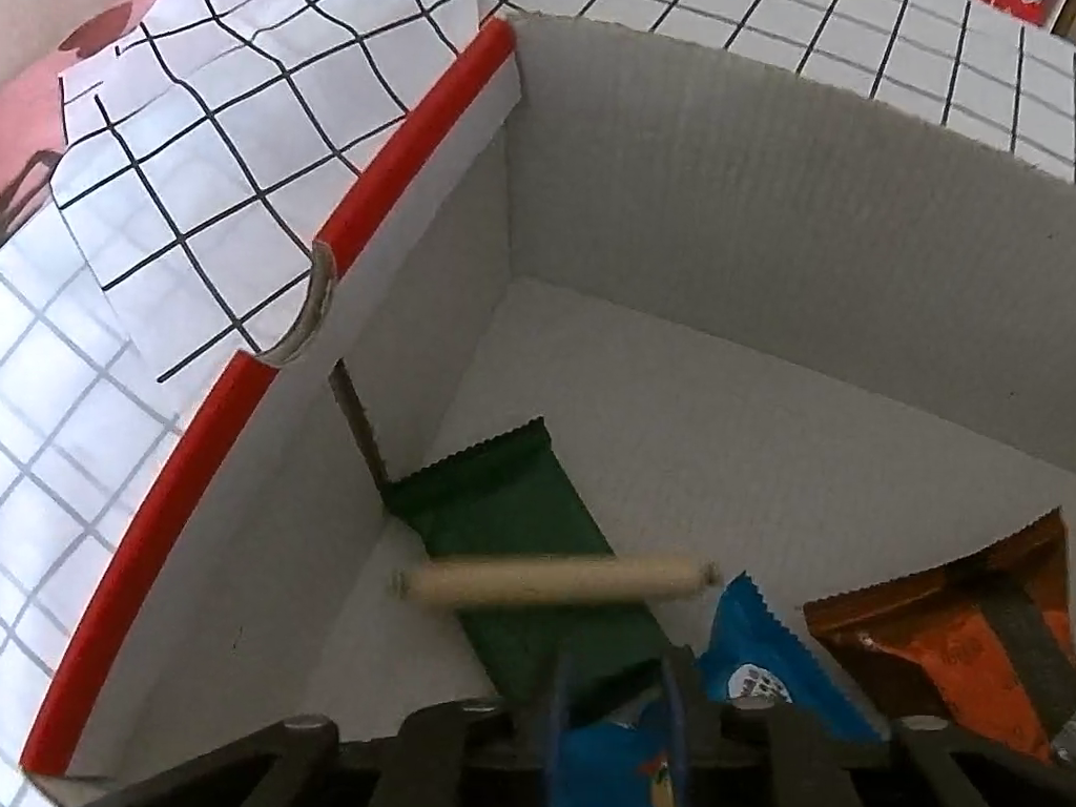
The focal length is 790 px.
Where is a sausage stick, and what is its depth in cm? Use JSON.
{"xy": [556, 583], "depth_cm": 21.2}
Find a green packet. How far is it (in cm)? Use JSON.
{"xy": [519, 536], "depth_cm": 22.2}
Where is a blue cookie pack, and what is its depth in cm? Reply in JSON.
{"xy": [750, 673], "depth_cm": 18.9}
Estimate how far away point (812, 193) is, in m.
0.205
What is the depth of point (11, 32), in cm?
30.9
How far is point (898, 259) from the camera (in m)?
0.212
